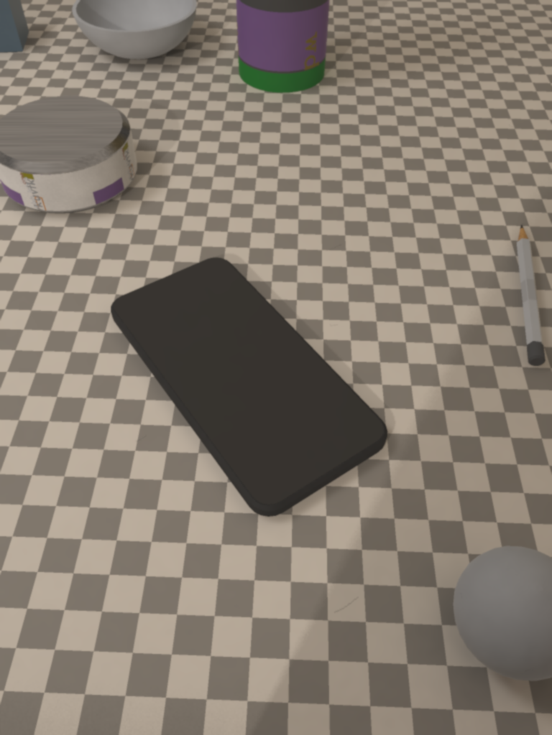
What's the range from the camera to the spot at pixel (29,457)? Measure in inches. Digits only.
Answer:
10.9
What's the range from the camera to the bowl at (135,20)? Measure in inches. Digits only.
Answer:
21.4
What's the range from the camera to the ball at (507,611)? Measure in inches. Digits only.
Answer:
7.8
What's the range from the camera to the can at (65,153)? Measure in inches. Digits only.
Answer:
14.4
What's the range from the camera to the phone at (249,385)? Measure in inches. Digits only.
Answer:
11.6
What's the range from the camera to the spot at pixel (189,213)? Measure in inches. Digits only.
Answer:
15.3
